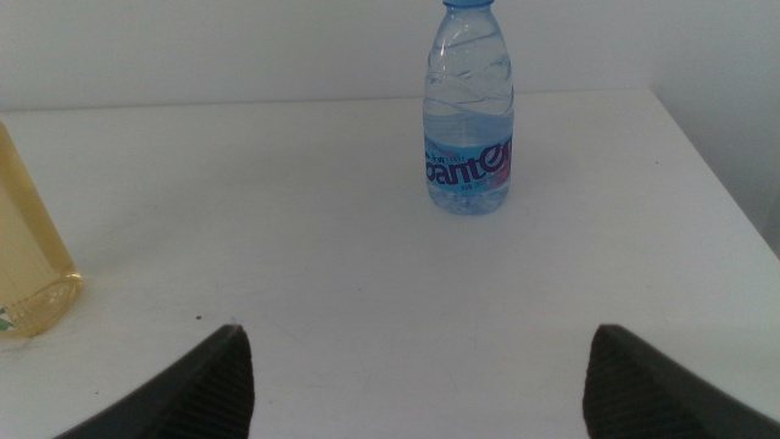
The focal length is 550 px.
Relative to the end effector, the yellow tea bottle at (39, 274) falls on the left.
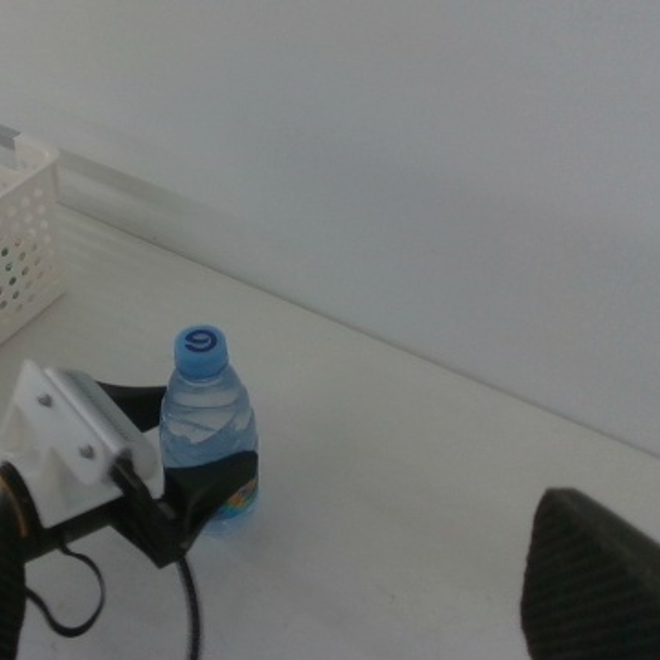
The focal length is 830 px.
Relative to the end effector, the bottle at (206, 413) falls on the left.
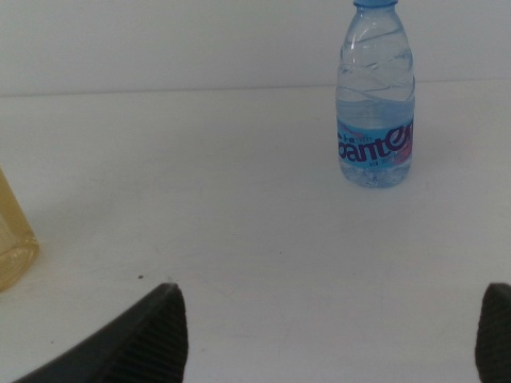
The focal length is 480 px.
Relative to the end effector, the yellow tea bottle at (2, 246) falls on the left.
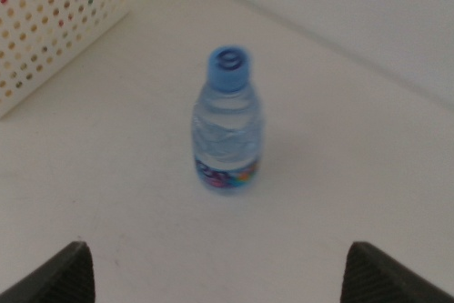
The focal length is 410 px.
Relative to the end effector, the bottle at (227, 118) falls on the right.
